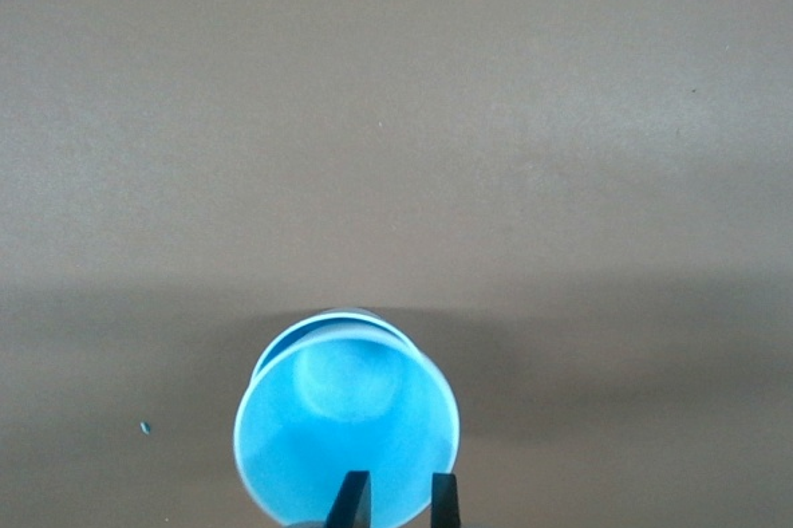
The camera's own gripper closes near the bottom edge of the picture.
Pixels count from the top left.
To line the gripper up with the cup @ x=347, y=420, it needs to move 3 cm to the left.
